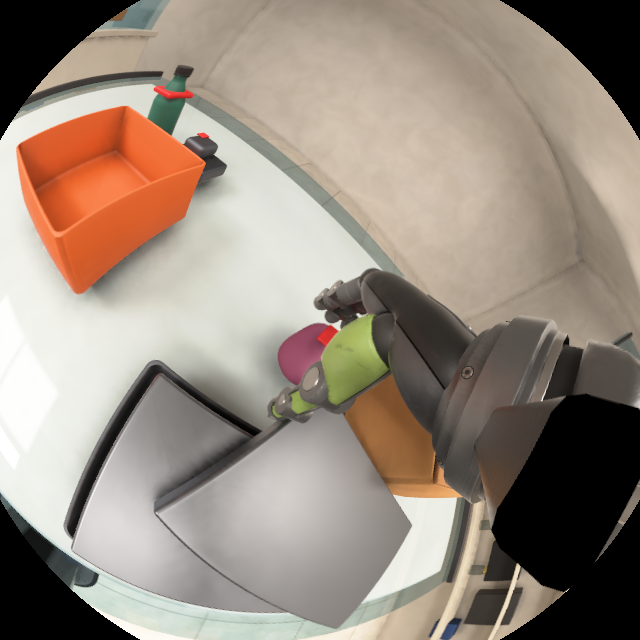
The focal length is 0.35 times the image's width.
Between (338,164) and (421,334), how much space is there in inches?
126.33

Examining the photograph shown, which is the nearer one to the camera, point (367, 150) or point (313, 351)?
point (313, 351)

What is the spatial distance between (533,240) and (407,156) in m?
2.281

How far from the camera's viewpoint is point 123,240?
0.147 metres

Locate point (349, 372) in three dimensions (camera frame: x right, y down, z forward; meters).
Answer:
(0.012, 0.022, 0.091)

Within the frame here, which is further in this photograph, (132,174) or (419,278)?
(419,278)

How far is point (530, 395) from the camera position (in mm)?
31

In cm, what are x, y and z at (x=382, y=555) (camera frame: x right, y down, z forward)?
(6.2, 23.2, 12.2)

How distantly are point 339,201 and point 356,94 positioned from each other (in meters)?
1.552

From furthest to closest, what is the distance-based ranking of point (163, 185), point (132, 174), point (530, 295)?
point (530, 295) → point (132, 174) → point (163, 185)

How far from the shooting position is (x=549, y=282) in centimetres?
222.2

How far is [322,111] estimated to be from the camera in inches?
77.47

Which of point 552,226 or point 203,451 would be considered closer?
point 203,451

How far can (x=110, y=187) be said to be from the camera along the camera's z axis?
0.163 metres

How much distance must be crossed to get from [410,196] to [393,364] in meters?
3.171

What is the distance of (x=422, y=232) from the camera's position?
277.9 centimetres

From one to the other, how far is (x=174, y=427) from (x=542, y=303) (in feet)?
13.741

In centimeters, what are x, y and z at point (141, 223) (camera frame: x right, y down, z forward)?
(-18.2, -9.8, 15.8)

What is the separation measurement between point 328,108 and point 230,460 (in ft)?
10.974

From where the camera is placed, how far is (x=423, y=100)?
149.6 cm

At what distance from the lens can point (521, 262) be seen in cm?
237.4

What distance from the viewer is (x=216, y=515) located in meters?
0.079

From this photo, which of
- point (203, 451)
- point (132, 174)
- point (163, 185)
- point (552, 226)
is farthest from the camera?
point (552, 226)
